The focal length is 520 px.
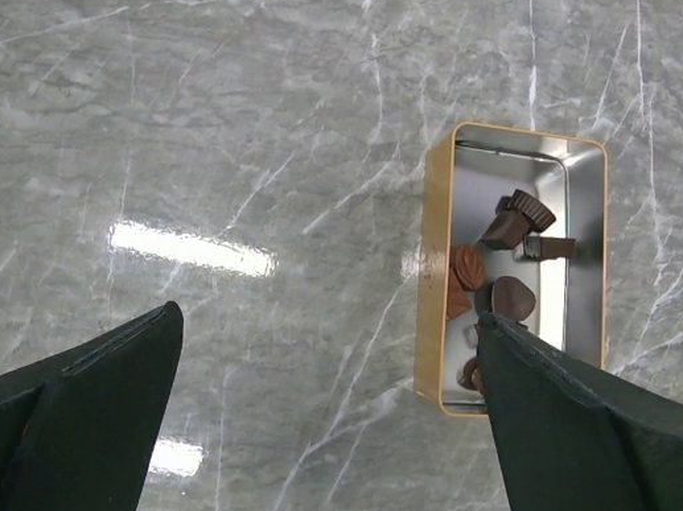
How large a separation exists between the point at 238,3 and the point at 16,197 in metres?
0.201

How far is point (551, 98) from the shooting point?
408 mm

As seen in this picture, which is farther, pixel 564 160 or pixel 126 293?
pixel 564 160

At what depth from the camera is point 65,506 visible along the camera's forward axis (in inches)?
3.56

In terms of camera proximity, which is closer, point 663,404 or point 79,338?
point 663,404

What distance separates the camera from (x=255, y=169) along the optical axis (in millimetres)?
362

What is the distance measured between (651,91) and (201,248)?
0.385 meters

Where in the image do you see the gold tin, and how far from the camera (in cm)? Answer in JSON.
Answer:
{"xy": [436, 285], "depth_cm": 34.1}

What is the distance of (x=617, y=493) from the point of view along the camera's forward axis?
0.234ft

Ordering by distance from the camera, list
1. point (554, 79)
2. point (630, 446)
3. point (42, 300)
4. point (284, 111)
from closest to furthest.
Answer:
1. point (630, 446)
2. point (42, 300)
3. point (284, 111)
4. point (554, 79)

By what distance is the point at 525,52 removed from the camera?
0.408 metres

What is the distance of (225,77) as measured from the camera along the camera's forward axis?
364 mm

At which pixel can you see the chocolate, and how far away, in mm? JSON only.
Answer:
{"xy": [509, 300], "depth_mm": 361}

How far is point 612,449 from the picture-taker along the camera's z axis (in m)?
0.073

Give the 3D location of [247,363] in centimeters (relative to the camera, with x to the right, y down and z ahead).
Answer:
(-6.3, 7.3, 34.8)

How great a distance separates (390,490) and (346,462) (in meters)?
0.037

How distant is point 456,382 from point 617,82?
0.279 m

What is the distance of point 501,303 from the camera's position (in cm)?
36.0

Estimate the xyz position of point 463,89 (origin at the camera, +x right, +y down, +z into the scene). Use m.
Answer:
(0.093, -0.127, 0.395)
